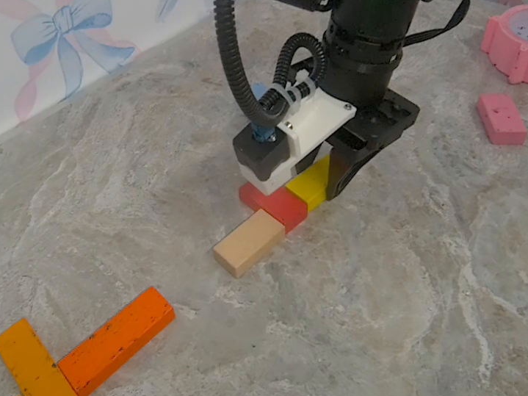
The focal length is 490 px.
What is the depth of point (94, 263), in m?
0.440
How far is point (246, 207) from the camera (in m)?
0.467
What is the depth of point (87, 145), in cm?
55.7
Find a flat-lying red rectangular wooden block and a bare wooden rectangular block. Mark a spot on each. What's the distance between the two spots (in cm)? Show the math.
Flat-lying red rectangular wooden block: pixel (144, 318), depth: about 37.9 cm
Bare wooden rectangular block: pixel (247, 245), depth: about 41.8 cm
Gap in the image plane: about 9.4 cm
Depth gap = 41.8 - 37.9 = 3.9 cm
Straight-line distance = sqrt(gap in the image plane^2 + depth gap^2) = sqrt(9.4^2 + 3.9^2) = 10.2 cm
